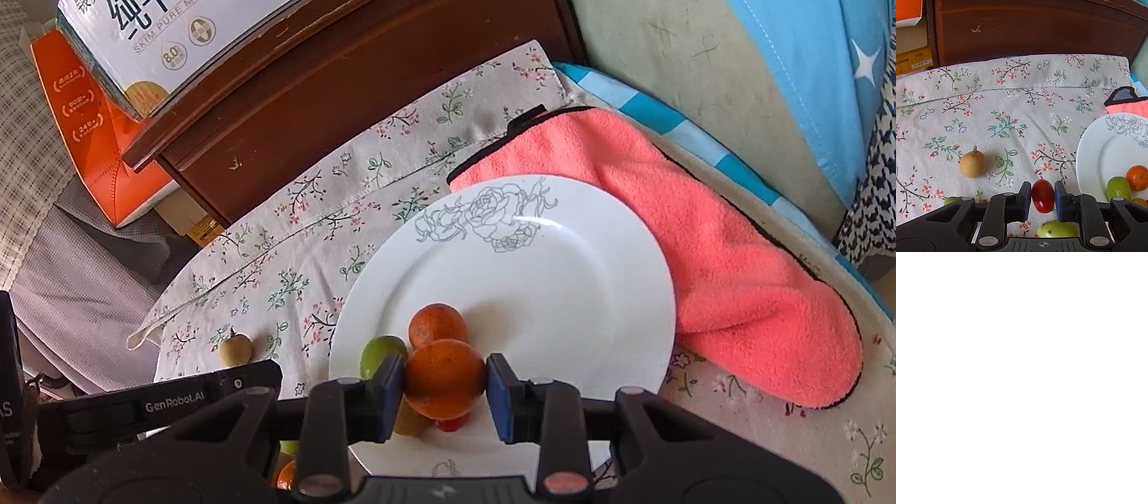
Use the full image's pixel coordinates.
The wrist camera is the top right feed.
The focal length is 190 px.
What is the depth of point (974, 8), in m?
0.204
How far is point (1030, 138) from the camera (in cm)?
23.0
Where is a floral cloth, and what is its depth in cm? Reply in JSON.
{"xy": [994, 117], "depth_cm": 24.1}
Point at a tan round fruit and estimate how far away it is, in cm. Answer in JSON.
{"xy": [972, 163], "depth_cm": 17.3}
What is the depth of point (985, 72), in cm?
25.6
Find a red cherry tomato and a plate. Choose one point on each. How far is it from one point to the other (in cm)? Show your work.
Red cherry tomato: pixel (1042, 195), depth ≈ 13.9 cm
Plate: pixel (1120, 147), depth ≈ 24.4 cm
Difference in the image plane ≈ 11.0 cm
Depth difference = 24.4 − 13.9 = 10.5 cm
Straight-line distance = √(difference in the image plane² + depth difference²) = √(11.0² + 10.5²) = 15.2 cm
